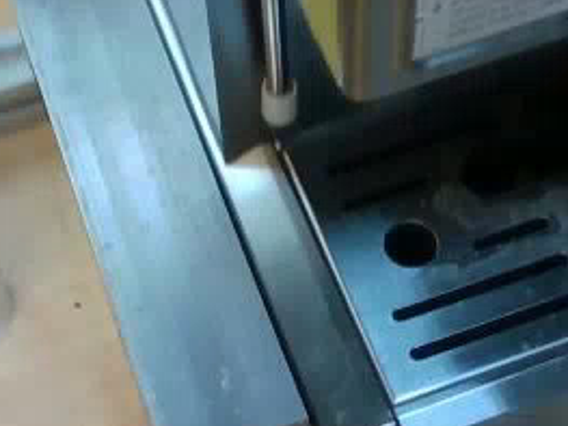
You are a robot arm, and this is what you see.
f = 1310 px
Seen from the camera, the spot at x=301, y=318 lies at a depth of 45.2cm.
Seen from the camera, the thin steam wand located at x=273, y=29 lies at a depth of 42.0cm.
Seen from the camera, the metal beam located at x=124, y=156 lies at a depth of 49.0cm.
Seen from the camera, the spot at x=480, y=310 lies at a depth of 44.7cm.
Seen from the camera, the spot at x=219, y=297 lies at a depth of 45.9cm.
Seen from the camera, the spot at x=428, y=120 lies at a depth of 48.7cm.
